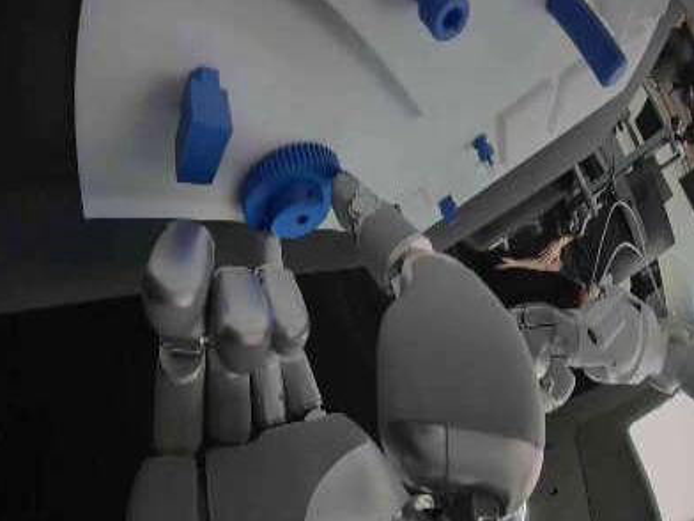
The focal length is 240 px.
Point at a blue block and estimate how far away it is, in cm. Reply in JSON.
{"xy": [204, 124], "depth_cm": 5.4}
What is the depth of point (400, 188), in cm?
20.0
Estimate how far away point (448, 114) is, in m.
0.126
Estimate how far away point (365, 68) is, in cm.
8.5
